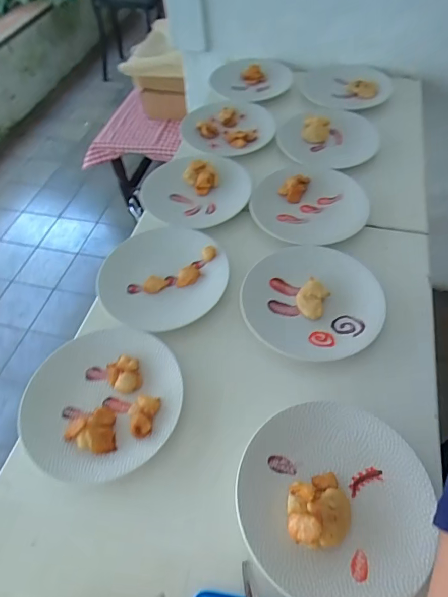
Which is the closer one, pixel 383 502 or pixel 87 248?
pixel 383 502

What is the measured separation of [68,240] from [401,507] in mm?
1642

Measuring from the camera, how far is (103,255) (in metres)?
1.689

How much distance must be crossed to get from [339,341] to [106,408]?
316mm

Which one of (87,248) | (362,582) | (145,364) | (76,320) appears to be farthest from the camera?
(87,248)

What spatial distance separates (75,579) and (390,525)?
0.327 m

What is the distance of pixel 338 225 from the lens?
0.656 m

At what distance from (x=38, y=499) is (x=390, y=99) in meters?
0.965

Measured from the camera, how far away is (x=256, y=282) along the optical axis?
0.601m

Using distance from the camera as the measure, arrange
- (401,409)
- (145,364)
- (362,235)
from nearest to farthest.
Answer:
(401,409) < (145,364) < (362,235)

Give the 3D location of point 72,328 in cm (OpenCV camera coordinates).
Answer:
(-57.3, 11.3, 149.1)

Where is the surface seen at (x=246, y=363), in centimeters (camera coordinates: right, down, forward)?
(2.9, 8.4, 51.3)

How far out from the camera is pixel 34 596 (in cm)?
39.9

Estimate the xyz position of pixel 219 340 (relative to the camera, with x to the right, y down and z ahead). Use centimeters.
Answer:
(-0.6, 5.6, 52.8)

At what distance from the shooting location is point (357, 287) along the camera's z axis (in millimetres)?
585

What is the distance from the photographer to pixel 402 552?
38.7 cm

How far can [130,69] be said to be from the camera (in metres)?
1.429

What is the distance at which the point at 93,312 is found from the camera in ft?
1.879

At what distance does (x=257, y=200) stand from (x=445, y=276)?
97.4 centimetres

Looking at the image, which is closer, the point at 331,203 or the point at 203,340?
the point at 203,340

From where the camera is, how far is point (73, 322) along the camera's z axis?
4.940 ft

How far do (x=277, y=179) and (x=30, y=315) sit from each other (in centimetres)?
117.8

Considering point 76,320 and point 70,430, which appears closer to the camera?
point 70,430
